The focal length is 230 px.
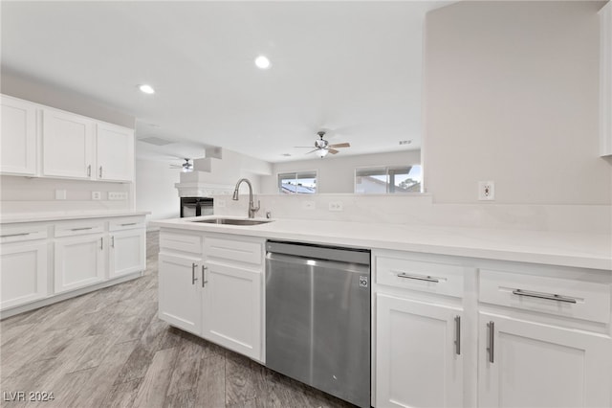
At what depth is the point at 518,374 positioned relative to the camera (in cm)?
84

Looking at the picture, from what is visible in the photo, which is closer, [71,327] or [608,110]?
[608,110]

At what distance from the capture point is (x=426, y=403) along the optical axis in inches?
38.6

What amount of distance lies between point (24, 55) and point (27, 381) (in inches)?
108

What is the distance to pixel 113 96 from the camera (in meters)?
2.97

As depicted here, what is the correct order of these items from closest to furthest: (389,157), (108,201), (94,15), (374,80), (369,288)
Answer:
1. (369,288)
2. (94,15)
3. (374,80)
4. (108,201)
5. (389,157)

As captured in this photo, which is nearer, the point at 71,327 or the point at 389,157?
the point at 71,327

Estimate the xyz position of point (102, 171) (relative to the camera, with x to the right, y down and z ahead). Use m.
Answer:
(-2.64, -0.42, 2.98)

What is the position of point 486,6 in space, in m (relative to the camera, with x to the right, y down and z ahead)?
(1.15, -1.26, 1.46)

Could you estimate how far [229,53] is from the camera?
2164 millimetres

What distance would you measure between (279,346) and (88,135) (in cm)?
337

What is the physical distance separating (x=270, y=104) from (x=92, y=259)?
2.95 metres

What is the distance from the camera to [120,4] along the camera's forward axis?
1607 millimetres

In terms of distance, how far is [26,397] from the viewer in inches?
49.0

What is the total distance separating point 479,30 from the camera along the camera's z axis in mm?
1479

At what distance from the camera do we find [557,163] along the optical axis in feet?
4.29

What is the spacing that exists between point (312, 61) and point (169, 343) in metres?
2.79

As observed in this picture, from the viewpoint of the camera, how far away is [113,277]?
9.25 ft

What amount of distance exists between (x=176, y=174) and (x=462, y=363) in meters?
9.45

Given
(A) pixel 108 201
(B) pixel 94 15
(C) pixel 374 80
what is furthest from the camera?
(A) pixel 108 201

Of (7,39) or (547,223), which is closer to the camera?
(547,223)

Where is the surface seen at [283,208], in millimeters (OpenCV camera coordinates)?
(-199, 38, 2029)

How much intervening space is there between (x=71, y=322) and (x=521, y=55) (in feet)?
13.0
